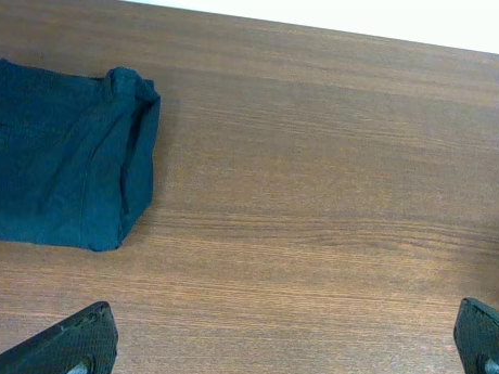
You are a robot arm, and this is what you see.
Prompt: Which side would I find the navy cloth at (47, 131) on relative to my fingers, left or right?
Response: left

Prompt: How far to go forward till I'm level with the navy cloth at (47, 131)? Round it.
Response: approximately 32 cm

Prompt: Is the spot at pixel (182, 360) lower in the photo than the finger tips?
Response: yes

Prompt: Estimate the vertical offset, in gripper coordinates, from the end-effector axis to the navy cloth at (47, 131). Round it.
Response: 4 cm down

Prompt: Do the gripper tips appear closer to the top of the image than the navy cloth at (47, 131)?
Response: no

